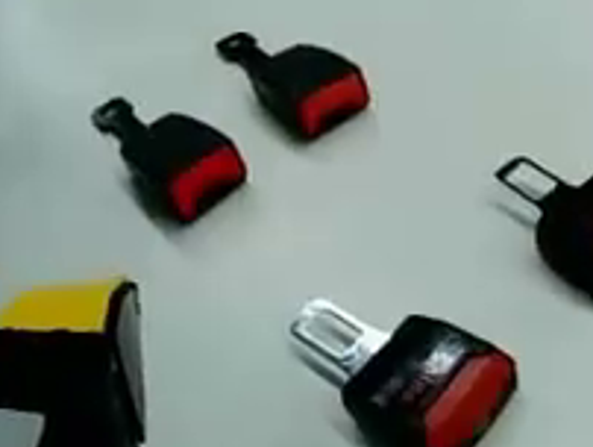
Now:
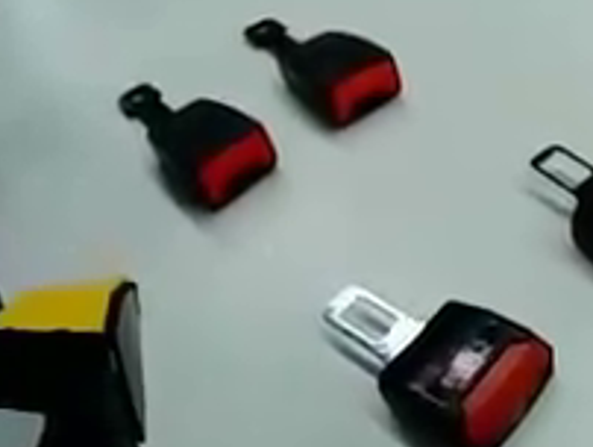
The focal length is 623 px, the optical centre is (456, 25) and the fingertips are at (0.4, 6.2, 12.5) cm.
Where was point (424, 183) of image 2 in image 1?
[390, 196]
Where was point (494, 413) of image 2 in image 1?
[456, 426]
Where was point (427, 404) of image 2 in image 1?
[389, 417]
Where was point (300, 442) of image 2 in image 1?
out of view
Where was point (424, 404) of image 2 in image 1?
[386, 417]
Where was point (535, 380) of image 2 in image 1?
[498, 394]
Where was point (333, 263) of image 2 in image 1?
[301, 276]
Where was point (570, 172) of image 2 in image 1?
[535, 183]
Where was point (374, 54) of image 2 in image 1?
[342, 67]
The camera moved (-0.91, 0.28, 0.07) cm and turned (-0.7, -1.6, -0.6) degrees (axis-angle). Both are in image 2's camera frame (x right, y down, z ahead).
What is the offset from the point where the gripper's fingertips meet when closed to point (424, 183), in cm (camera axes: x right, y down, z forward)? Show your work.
Same point in image 1: (390, 196)
Lens distortion: too large to triangulate
Estimated depth ≈ 30.7 cm
Right of the camera ≈ -1.6 cm
Down from the camera ≈ 8.0 cm
From the fingertips = (right, down, depth) - fingertips = (-1.6, 8.0, 30.7) - (0.4, 6.2, 12.5) = (-2.0, 1.8, 18.2) cm
Between the fingers? no
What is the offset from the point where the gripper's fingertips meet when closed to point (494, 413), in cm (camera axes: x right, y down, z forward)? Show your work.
Same point in image 1: (456, 426)
Lens distortion: too large to triangulate
Estimated depth ≈ 17.5 cm
Right of the camera ≈ 1.2 cm
Down from the camera ≈ 12.7 cm
From the fingertips = (right, down, depth) - fingertips = (1.2, 12.7, 17.5) - (0.4, 6.2, 12.5) = (0.8, 6.5, 5.0) cm
Between the fingers? no
